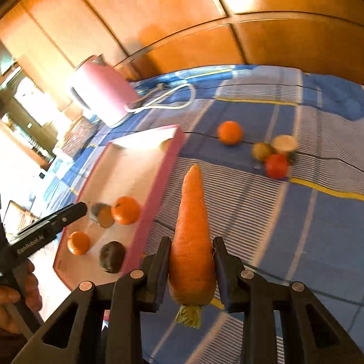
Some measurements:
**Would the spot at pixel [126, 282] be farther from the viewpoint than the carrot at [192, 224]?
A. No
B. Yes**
A.

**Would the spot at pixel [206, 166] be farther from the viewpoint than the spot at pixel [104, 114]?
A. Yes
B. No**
B.

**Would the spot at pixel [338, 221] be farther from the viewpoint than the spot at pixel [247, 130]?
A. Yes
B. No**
B.

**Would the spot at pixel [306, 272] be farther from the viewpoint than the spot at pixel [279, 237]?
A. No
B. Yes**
A.

